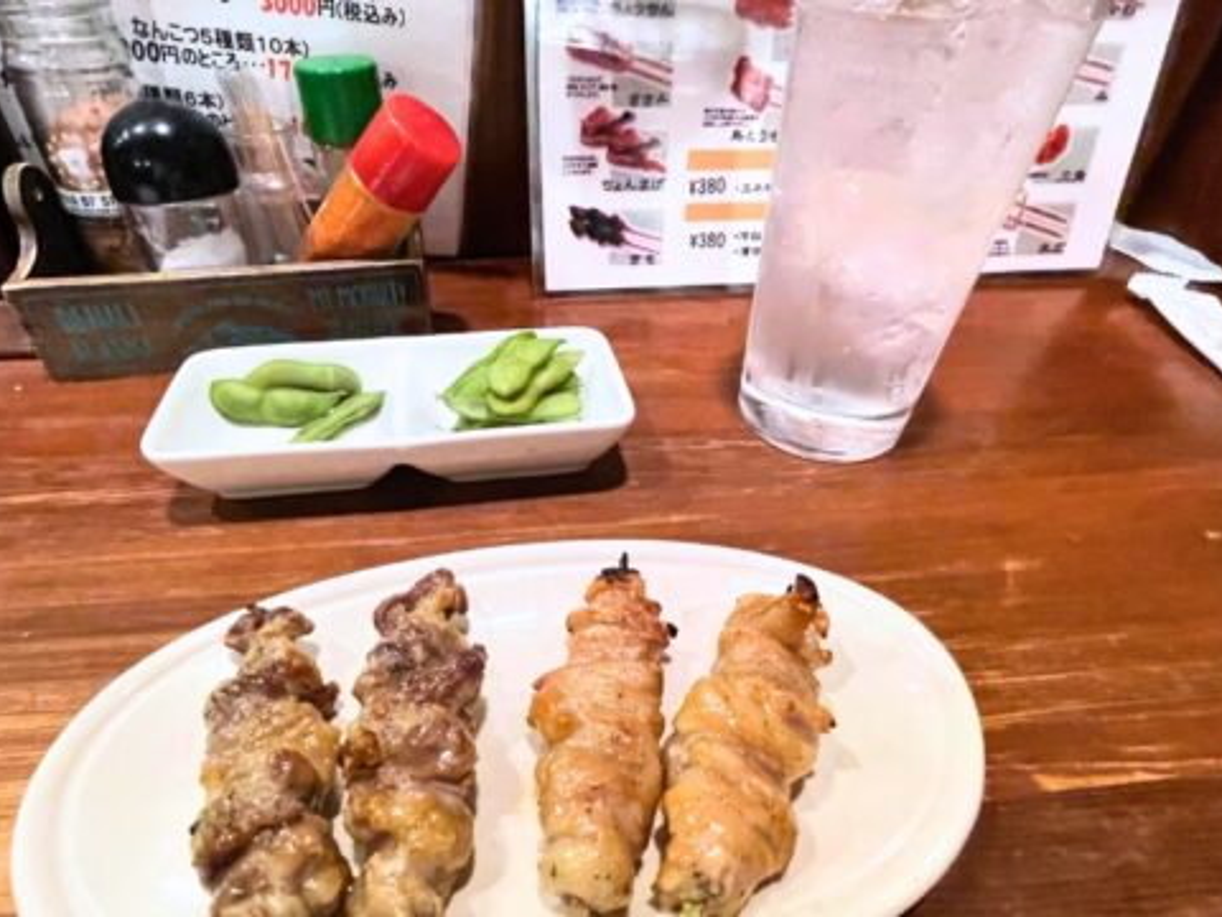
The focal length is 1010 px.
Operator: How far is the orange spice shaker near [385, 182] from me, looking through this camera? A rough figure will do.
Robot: ~362 millimetres
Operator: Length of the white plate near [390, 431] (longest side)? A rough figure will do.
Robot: ~161 millimetres
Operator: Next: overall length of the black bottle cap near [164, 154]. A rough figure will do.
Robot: ~50 millimetres
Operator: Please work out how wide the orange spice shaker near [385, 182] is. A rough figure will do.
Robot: ~33 millimetres
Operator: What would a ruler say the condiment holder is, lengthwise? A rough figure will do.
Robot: ~161 millimetres
